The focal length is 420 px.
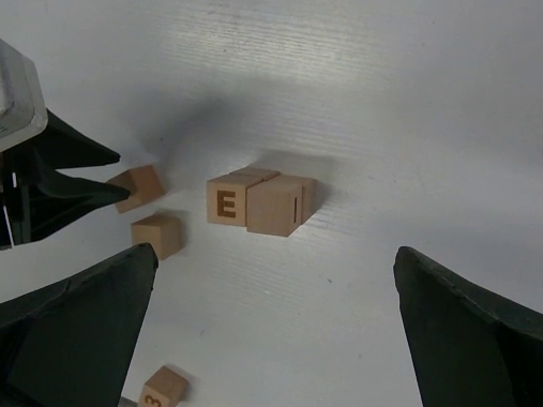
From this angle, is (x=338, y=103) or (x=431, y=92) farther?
(x=338, y=103)

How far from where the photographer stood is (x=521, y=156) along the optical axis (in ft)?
0.882

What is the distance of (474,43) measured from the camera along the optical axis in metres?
0.264

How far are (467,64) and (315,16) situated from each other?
0.358 ft

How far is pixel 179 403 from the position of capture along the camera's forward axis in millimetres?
424

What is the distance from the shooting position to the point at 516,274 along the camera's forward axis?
0.937ft

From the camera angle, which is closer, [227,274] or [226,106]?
[226,106]

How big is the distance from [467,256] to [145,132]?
0.910ft

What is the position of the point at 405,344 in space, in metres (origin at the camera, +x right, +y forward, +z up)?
(0.105, 0.326, -0.111)

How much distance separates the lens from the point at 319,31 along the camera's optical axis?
11.69 inches

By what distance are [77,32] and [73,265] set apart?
0.222m

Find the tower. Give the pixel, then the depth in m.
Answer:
[258, 202], 0.279 m

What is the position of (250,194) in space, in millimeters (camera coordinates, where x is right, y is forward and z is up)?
(-14, 280, 6)

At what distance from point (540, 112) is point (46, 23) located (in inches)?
15.88

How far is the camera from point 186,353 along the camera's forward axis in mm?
407

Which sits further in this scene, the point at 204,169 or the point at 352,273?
the point at 204,169

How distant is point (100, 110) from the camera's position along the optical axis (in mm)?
379

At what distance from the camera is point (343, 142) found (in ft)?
1.013
